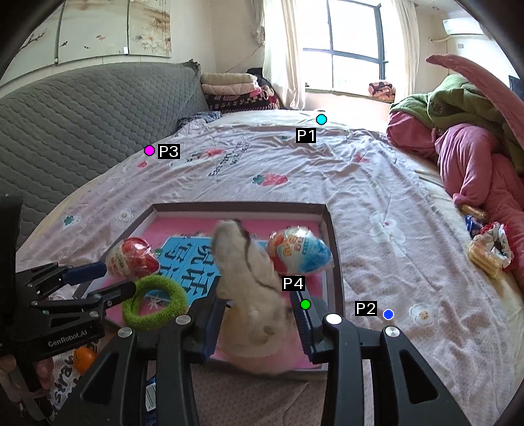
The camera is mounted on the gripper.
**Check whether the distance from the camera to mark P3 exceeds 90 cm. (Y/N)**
N

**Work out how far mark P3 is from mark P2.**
around 88.2 cm

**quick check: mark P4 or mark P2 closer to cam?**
mark P4

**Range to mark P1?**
around 105.5 cm

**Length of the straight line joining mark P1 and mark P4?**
around 124.6 cm

